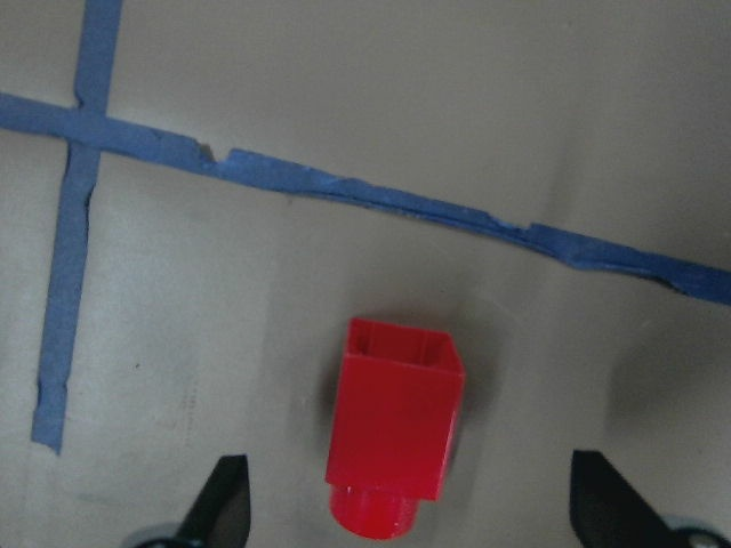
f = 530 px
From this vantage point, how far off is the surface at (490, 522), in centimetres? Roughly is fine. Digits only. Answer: 18
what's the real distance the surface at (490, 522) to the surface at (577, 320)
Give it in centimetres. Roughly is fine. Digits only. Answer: 7
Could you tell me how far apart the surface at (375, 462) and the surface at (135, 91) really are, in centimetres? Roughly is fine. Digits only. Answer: 12
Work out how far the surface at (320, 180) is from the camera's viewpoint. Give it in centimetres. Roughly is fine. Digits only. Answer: 16
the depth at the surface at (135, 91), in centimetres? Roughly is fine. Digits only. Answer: 15
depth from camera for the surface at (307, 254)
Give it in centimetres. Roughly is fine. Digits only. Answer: 16
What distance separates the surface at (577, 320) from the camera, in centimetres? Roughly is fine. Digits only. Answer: 16
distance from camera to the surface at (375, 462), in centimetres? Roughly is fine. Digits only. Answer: 14
